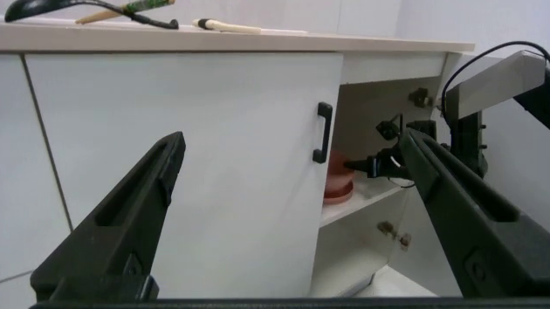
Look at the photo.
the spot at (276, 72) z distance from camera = 37.2 cm
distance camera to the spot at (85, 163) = 27.4 cm
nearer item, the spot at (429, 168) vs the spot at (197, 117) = the spot at (429, 168)
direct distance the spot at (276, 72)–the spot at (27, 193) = 29.1 cm
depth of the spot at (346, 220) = 98.2 cm
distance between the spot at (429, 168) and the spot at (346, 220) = 92.1 cm
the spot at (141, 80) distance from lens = 27.9 cm
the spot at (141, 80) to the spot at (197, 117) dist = 7.1 cm
